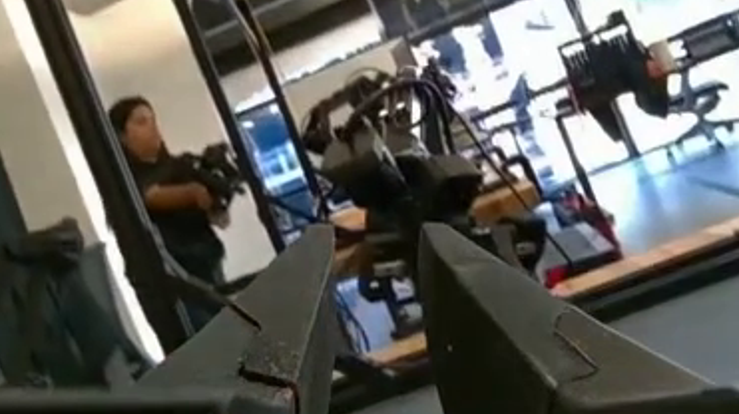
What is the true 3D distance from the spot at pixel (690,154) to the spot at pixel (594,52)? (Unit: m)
~0.793 m
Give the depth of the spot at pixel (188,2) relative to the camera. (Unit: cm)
~185.8 cm
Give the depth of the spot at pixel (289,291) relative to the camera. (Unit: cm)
~8.1 cm
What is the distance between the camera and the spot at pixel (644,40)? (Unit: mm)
~3623 mm
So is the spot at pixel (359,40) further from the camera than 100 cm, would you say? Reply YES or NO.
YES
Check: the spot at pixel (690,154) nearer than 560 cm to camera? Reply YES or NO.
YES
